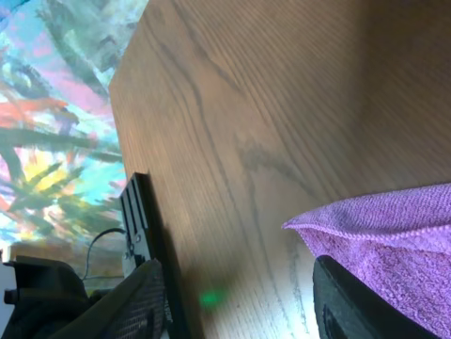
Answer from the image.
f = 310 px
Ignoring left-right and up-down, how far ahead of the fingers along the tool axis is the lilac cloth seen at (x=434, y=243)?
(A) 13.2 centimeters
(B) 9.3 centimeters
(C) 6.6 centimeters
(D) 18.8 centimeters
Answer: C
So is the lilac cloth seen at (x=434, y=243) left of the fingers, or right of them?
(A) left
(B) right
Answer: B
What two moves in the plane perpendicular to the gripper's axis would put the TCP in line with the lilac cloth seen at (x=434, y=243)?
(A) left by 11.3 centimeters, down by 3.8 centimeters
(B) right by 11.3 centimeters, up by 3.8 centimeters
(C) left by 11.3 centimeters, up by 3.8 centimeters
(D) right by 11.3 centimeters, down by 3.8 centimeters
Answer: D
